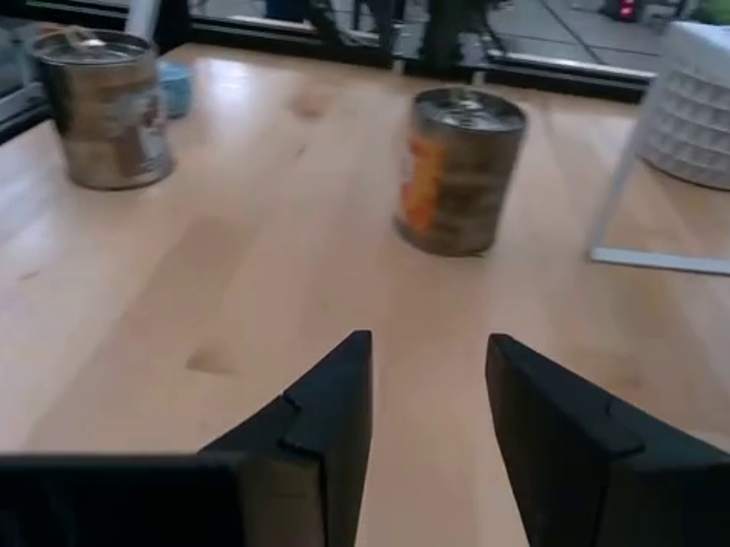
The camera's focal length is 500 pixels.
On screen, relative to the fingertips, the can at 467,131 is higher.
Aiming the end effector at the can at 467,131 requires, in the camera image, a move up.
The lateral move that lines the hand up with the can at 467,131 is 4 centimetres right.
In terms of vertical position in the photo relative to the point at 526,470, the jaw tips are further up.
